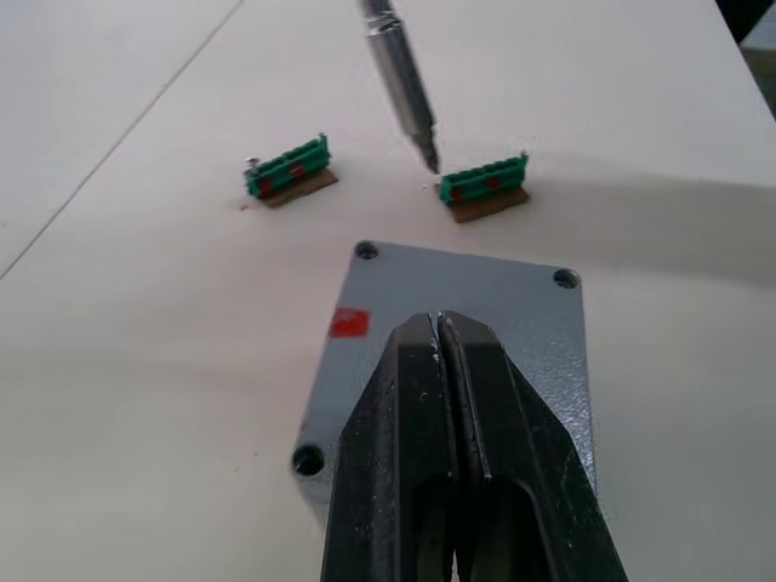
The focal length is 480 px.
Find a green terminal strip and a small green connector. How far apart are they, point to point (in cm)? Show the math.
Green terminal strip: at (268, 176), depth ≈ 21.6 cm
Small green connector: at (475, 182), depth ≈ 21.3 cm
Difference across the image ≈ 9.3 cm
Depth difference = 21.6 − 21.3 = 0.3 cm
Distance = √(difference across the image² + depth difference²) = √(9.3² + 0.3²) = 9.3 cm
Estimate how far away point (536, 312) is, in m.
0.125
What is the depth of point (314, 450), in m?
0.089
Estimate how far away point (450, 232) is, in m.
0.214
